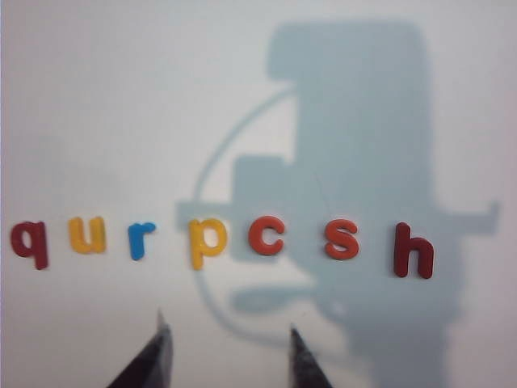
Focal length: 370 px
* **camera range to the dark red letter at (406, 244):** 0.214 m.
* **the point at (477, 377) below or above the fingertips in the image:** Below.
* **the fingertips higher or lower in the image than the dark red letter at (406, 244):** Lower.
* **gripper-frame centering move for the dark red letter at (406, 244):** 0.090 m right; 0.056 m down.
